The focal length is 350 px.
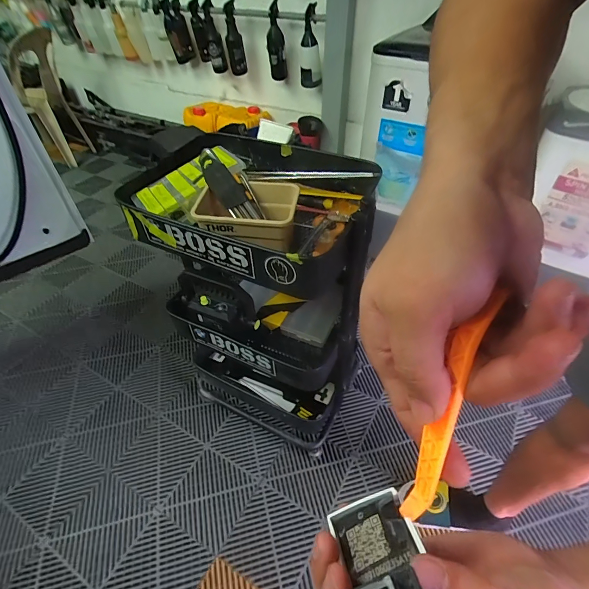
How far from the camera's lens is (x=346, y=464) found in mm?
1010

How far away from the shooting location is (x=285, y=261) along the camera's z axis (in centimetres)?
49.0

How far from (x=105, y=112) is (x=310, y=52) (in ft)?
4.95

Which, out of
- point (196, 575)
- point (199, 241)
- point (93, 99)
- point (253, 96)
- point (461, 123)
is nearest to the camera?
point (461, 123)

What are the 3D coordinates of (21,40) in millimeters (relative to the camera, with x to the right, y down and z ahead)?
(-1551, -1443, 2012)

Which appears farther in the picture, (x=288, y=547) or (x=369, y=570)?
(x=288, y=547)

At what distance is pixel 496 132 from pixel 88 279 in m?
1.65

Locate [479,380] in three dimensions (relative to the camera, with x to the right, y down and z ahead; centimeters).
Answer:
(8.3, 3.8, 15.8)

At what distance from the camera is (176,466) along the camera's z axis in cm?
100.0

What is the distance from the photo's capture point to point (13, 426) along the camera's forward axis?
42.38 inches

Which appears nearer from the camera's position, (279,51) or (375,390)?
(375,390)

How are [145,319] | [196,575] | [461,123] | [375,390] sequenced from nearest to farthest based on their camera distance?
[461,123], [196,575], [375,390], [145,319]

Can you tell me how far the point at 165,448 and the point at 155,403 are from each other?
6.00 inches

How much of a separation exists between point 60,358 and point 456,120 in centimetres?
143.8

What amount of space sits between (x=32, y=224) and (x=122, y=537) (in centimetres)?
94.0

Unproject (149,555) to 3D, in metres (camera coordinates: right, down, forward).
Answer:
(-0.352, 0.633, 0.858)

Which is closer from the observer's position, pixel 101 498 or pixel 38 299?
pixel 101 498

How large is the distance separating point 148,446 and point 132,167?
6.463 feet

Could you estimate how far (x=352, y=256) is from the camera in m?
0.59

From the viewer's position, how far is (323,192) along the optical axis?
68.1 cm

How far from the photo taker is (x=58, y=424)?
1.08 meters

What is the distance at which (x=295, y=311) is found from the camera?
0.84m

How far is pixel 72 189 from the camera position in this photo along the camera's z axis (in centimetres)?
203.3
